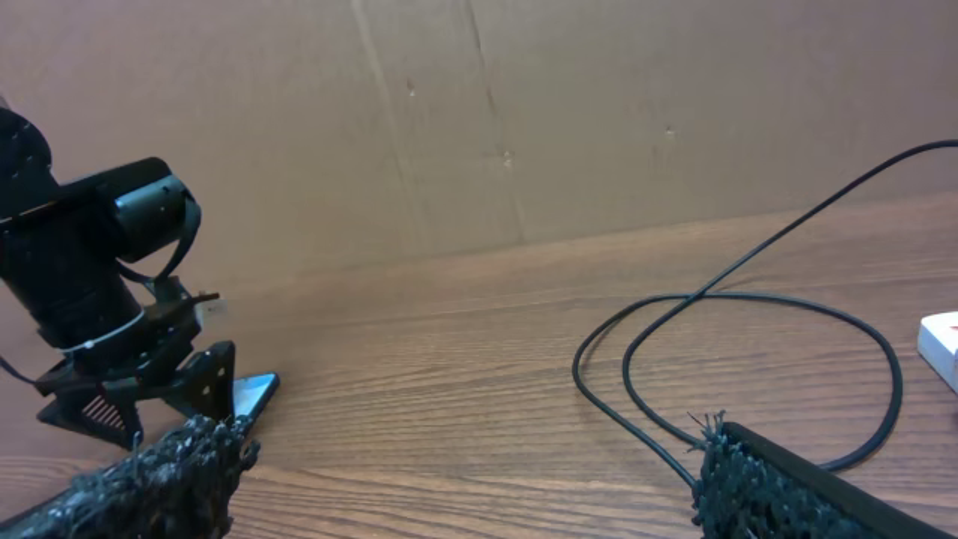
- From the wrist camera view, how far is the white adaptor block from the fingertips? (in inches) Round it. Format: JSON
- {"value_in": 14}
